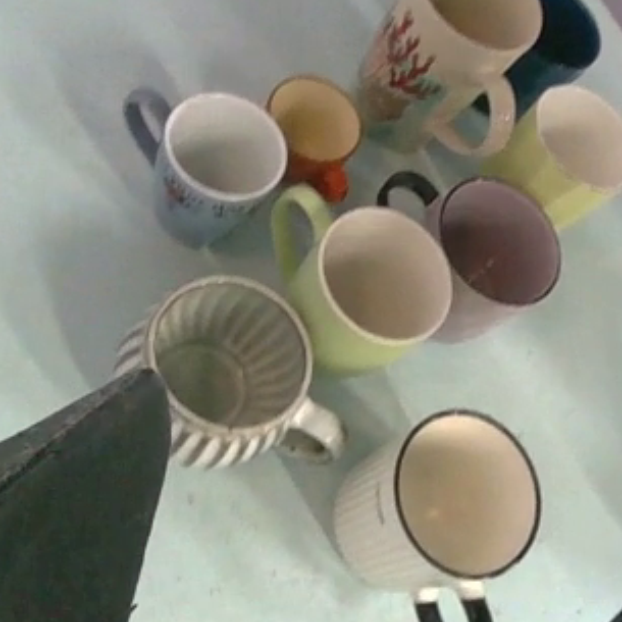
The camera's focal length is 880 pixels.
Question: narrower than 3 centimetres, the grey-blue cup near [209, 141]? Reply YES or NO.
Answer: NO.

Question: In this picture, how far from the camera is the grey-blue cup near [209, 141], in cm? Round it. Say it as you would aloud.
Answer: Fifty-one centimetres.

